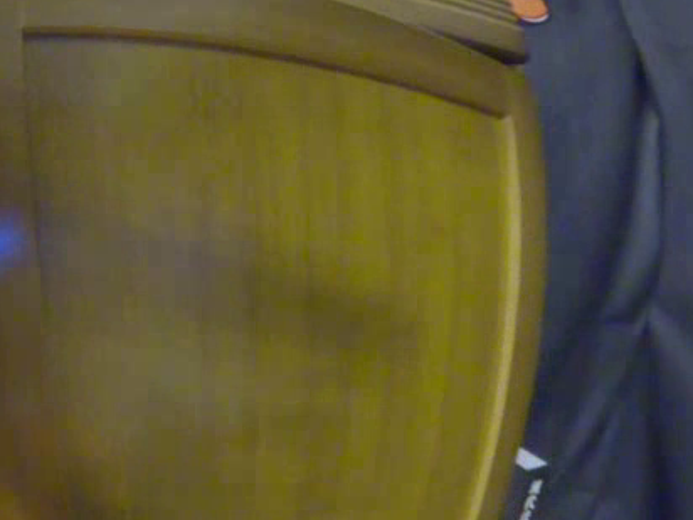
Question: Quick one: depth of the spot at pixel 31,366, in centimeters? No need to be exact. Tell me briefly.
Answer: The spot at pixel 31,366 has a depth from the camera of 10 cm.

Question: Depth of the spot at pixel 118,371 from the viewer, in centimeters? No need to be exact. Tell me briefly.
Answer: The range from the camera to the spot at pixel 118,371 is 12 cm.

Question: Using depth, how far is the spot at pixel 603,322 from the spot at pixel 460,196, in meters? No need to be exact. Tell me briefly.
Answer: Between the spot at pixel 603,322 and the spot at pixel 460,196, the distance is 0.72 m.

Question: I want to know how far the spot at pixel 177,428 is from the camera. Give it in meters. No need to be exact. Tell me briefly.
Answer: The spot at pixel 177,428 appears at a camera distance of 0.13 m.

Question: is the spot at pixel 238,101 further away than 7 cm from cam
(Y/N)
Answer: Y.

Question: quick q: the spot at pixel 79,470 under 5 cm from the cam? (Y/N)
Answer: N.

